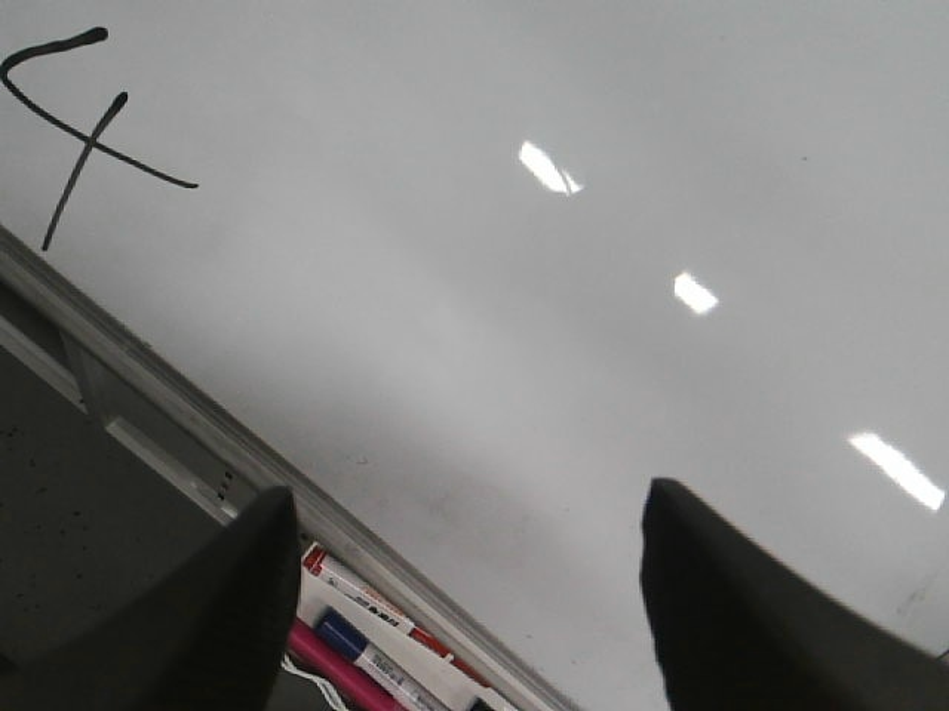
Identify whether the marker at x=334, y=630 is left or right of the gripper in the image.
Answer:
Left
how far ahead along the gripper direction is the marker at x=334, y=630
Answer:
26.7 centimeters
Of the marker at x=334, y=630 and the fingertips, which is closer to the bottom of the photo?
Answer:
The marker at x=334, y=630
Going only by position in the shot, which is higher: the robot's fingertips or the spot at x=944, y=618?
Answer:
The robot's fingertips
